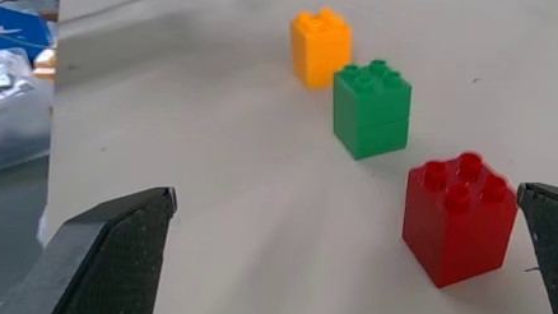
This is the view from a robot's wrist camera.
Suppose a calibration error shifted a marker from the orange-yellow brick at (321, 37) to the red cube at (459, 206). In which direction is the shift, right or left?
Answer:
right
For someone opposite the camera, to bring the orange-yellow brick at (321, 37) closer to the red cube at (459, 206), should I say move it to your right or left?
Answer:
left
When painting this scene from back to front, would the red cube at (459, 206) be painted after the orange-yellow brick at (321, 37)?
Answer:
yes
